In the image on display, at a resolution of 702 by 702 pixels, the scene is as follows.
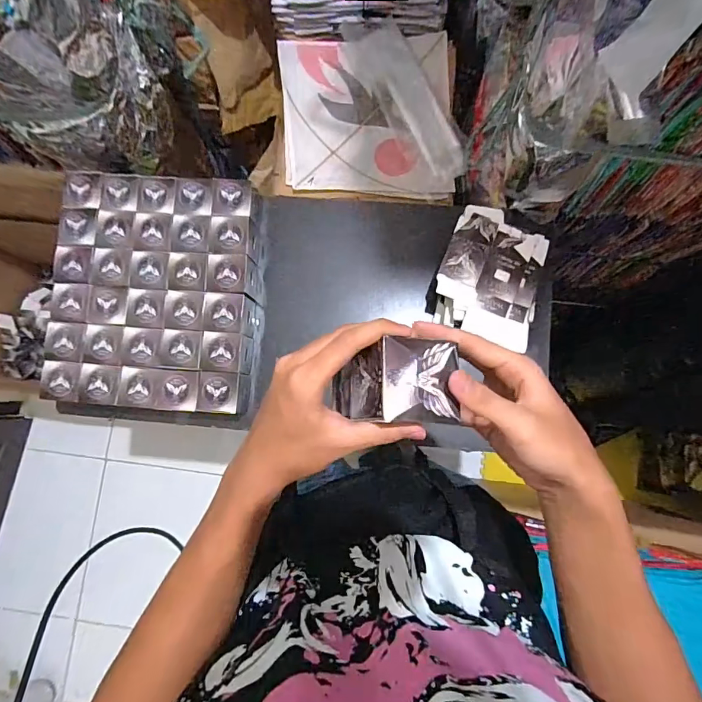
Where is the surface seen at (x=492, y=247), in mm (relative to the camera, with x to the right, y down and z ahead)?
(206, -151, 636)

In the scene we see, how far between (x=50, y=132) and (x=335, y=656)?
796 mm

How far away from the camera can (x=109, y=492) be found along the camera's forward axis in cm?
146.6

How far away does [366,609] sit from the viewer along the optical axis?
298 mm

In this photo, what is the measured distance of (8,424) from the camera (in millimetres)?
1419

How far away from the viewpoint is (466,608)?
12.82 inches

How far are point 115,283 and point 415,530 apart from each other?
571mm

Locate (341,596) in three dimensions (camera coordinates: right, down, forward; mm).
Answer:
(-7, 178, 319)

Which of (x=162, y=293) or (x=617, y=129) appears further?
(x=162, y=293)

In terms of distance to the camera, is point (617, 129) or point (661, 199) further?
point (661, 199)

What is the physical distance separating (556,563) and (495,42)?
0.899 m

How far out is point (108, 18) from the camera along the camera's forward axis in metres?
0.600

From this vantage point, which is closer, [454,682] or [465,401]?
[454,682]

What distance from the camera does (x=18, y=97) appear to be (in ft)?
1.930

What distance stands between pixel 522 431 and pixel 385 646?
0.513 feet

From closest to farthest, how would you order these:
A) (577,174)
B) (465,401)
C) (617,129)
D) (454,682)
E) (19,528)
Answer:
(454,682)
(465,401)
(617,129)
(577,174)
(19,528)

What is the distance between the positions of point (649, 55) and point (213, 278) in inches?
22.37

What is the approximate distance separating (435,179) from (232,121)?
594 mm

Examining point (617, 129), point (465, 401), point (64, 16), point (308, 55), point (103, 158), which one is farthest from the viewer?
point (308, 55)

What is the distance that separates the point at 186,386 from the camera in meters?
0.654

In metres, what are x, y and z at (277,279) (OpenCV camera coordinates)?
(-0.126, -0.123, 0.753)

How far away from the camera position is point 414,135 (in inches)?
34.44

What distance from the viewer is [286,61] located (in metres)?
0.892
